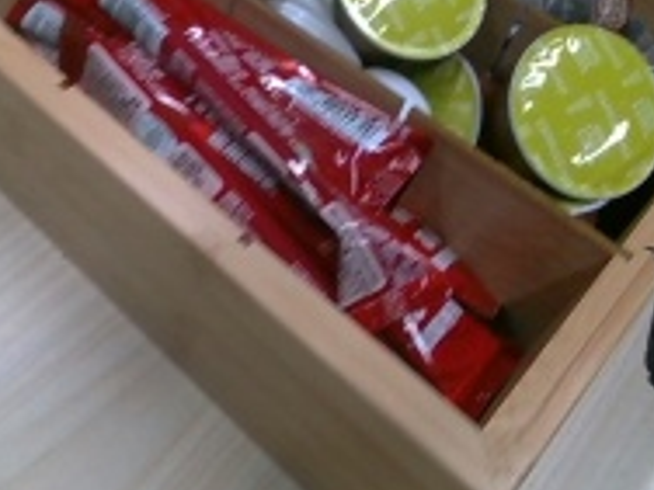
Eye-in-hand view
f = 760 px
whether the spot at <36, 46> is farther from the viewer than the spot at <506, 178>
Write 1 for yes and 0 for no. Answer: 1
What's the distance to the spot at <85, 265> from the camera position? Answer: 9.8 in
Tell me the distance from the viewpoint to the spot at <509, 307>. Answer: 9.6 in
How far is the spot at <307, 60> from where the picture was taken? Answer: 9.2 in
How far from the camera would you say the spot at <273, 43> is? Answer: 9.4 in
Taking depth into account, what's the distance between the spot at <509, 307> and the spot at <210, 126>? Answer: 4.2 in
